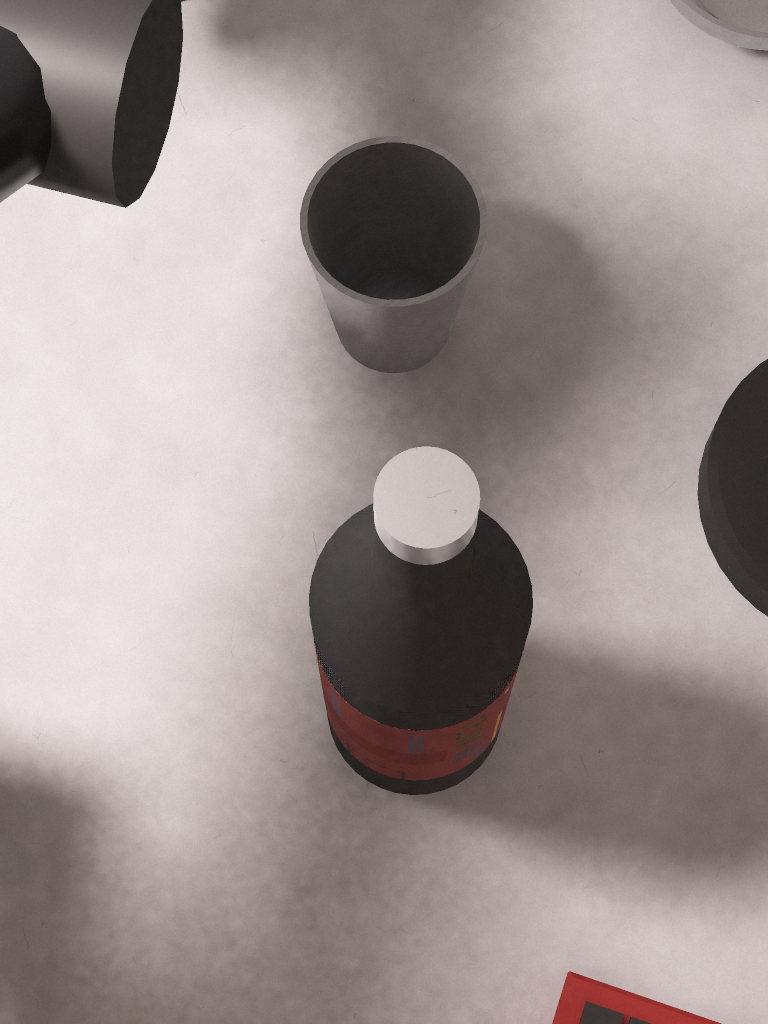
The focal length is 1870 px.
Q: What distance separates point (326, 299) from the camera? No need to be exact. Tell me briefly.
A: Point (326, 299) sits about 80 cm away.
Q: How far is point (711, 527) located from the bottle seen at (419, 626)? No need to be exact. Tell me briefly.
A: 26 cm
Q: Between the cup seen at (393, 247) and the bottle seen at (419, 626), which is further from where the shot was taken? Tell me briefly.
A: The cup is deeper.
